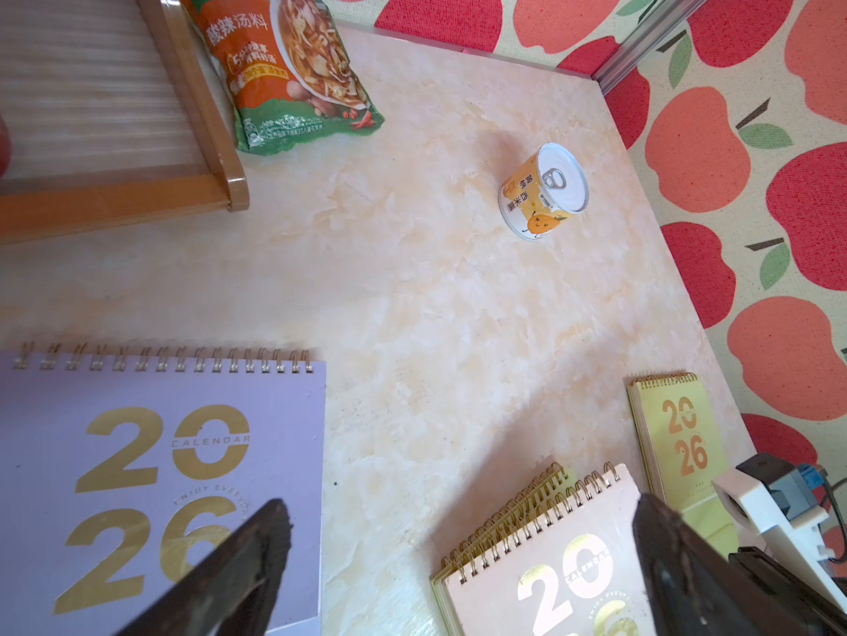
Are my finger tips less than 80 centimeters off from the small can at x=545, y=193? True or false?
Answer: True.
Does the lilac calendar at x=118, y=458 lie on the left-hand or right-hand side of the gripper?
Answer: Left.
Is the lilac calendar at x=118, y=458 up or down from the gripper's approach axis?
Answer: Down.
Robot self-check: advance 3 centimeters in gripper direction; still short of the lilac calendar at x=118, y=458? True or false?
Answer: True.
